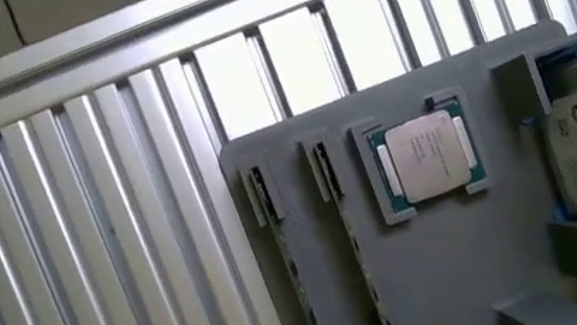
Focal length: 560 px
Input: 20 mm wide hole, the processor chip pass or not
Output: No
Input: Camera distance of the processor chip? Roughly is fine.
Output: ~300 mm
